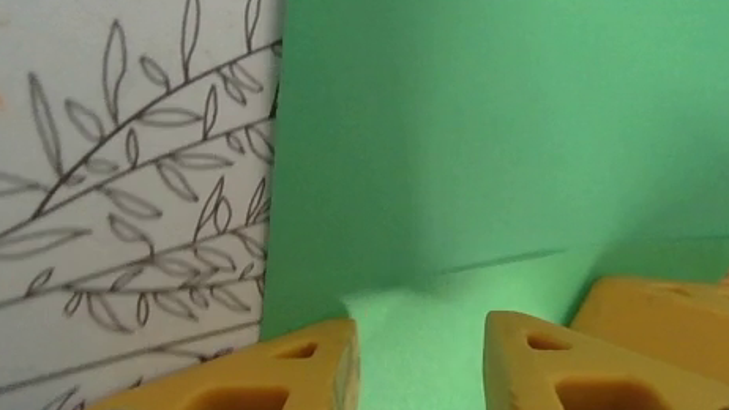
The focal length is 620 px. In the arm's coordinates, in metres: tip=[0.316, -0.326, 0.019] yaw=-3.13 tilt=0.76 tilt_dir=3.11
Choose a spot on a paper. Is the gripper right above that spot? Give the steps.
Paper: pixel (527, 5)
Going straight down, the gripper lands at: (400, 330)
Gap right in the image ≈ 0.025 m
Gap up in the image ≈ 0.047 m
Image right, in the arm's axes = (cos(yaw), sin(yaw)) = (cos(-3.13), sin(-3.13)) = (-1.000, -0.012)
Image up, in the arm's axes = (-sin(yaw), cos(yaw)) = (0.012, -1.000)
Move = gap right × image right + gap up × image up = 0.025 × (-1.000, -0.012) + 0.047 × (0.012, -1.000) = (-0.024, -0.047) m
Target = tip + move = (0.316, -0.326) + (-0.024, -0.047) = (0.292, -0.373) m
Distance to move = √((-0.024)² + (-0.047)²) = 0.053 m
Lined up (within 0.02 m)? 0.053 ≥ 0.02, so no
